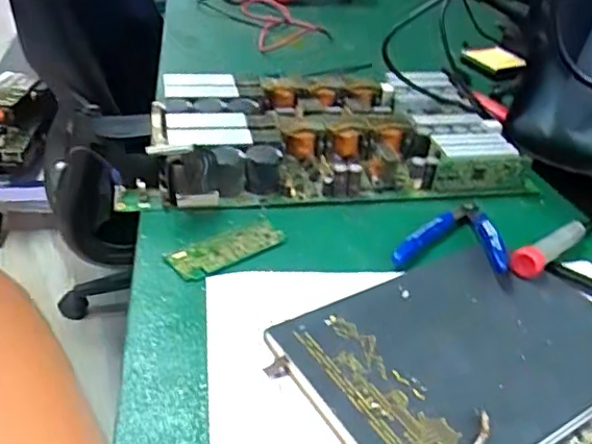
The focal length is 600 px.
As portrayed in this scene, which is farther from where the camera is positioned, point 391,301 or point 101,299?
point 101,299

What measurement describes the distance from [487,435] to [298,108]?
0.356 meters

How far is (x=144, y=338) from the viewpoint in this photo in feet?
1.176

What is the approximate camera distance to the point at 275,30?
2.887 ft

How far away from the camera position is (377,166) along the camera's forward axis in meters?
0.519

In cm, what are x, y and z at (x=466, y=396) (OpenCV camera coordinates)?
(9.4, 9.6, 32.7)

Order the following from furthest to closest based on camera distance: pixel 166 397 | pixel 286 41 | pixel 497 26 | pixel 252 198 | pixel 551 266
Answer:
1. pixel 497 26
2. pixel 286 41
3. pixel 252 198
4. pixel 551 266
5. pixel 166 397

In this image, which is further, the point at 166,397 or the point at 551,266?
the point at 551,266

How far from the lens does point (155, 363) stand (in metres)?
0.345

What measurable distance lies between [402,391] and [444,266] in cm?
13.0

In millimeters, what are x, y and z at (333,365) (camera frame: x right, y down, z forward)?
(21, 81, 337)

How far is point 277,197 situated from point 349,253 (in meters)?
0.088

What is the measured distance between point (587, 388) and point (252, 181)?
0.290m

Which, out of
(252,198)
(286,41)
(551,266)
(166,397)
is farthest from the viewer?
(286,41)

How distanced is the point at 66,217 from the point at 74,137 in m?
0.136

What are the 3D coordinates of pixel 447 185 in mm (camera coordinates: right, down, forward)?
(134, -33, 527)

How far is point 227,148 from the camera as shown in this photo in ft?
1.625

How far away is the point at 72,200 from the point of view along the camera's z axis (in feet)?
3.070

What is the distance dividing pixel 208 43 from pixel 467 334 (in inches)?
26.77

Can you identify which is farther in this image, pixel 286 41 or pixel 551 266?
pixel 286 41

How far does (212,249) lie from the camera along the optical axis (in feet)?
1.410

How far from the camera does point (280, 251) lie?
440 millimetres

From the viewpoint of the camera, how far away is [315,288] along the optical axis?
1.309ft
